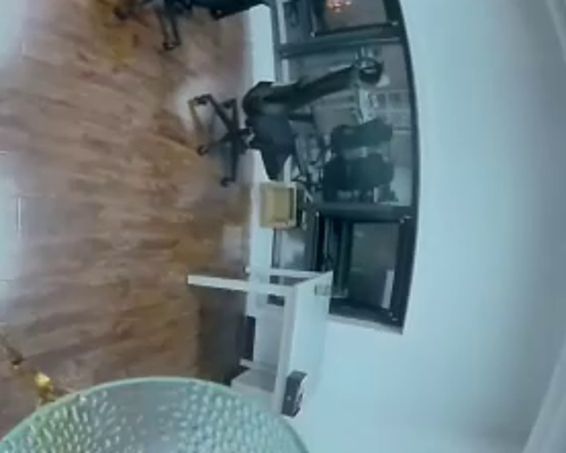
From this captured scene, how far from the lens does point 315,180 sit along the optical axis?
9.858 ft

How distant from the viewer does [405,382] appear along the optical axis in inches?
91.15

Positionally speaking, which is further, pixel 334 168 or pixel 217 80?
pixel 334 168

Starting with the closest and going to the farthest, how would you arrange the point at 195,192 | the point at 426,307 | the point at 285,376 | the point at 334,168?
the point at 285,376 < the point at 195,192 < the point at 426,307 < the point at 334,168

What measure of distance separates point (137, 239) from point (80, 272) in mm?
398

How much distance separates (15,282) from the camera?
82.8 cm

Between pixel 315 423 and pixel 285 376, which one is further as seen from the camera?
pixel 315 423

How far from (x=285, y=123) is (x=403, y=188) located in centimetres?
125.1

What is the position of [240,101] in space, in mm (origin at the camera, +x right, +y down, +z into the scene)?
(-298, -1039, 2637)

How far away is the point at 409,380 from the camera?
2311mm

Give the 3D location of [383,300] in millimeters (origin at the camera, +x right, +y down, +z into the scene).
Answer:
(868, 588, 2734)

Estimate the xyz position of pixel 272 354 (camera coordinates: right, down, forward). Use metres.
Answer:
(-0.040, 1.118, 2.681)

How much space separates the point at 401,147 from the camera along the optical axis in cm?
275.2

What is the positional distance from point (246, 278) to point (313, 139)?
1.397 m

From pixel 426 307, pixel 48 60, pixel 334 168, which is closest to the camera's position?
pixel 48 60

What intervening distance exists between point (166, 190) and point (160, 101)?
1.716ft

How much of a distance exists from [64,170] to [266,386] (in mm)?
2195

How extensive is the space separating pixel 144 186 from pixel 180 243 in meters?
0.442

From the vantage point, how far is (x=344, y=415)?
2.265 metres

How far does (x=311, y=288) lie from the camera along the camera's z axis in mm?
1906

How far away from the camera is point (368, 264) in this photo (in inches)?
112.18

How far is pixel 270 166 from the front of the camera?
2.079 metres
